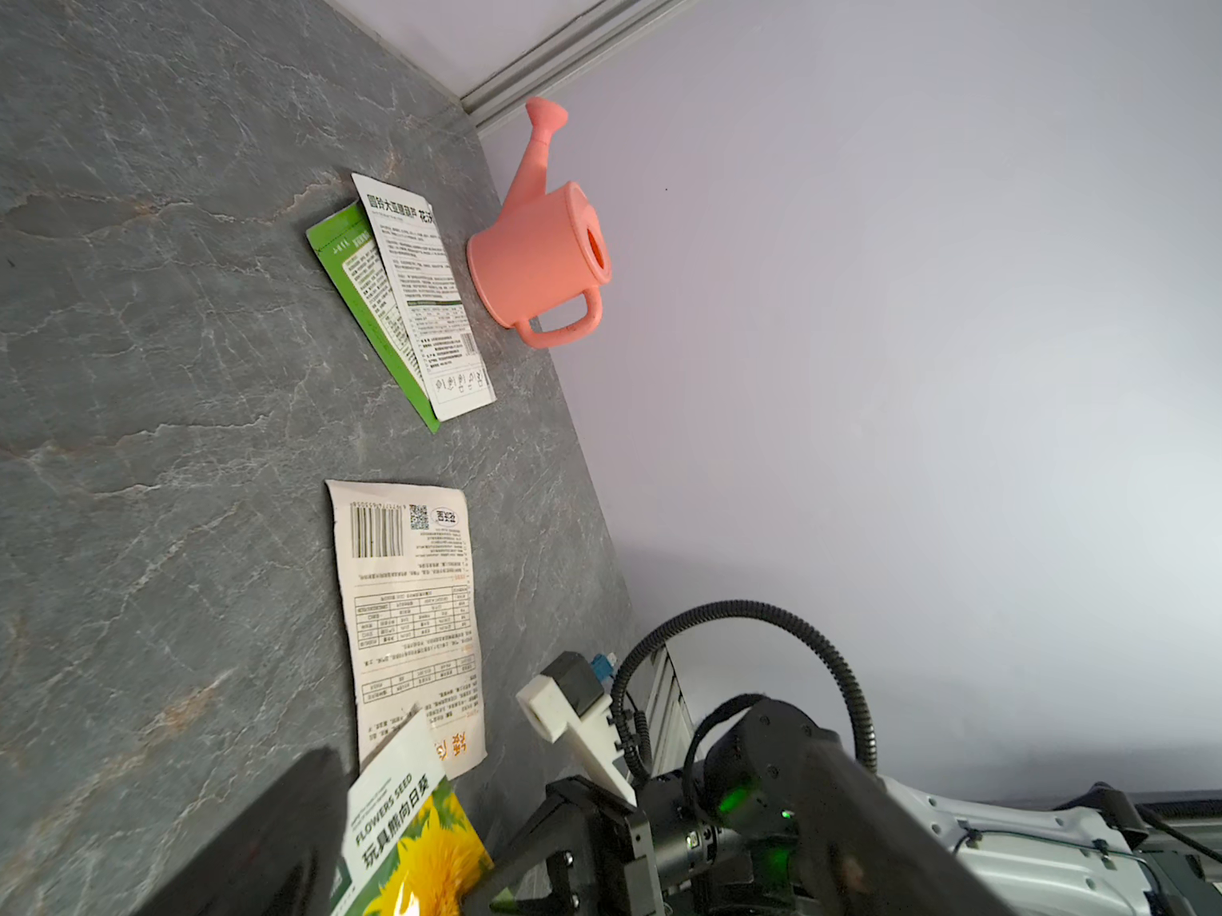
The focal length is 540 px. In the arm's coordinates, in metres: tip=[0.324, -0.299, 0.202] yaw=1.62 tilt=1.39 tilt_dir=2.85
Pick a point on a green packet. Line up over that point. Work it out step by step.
Green packet: at (339, 237)
Where the gripper would land: (28, 859)
Error right in the picture: about -0.009 m, ignoring height (the point only appears right of the landing spot because of the viewpoint)
Error up in the picture: about 0.323 m
Picture right, in the arm's axes = (cos(yaw), sin(yaw)) = (cos(1.62), sin(1.62)) = (-0.049, 0.999)
Picture up, in the arm's axes = (-sin(yaw), cos(yaw)) = (-0.999, -0.049)
Move = error right * picture right + error up * picture up = -0.009 * (-0.049, 0.999) + 0.323 * (-0.999, -0.049) = (-0.322, -0.025) m
Goal = tip + move = (0.324, -0.299) + (-0.322, -0.025) = (0.002, -0.324) m
Distance to move = sqrt((-0.322)^2 + (-0.025)^2) = 0.323 m
Lined up already (within 0.02 m)? 0.323 >= 0.02, so no
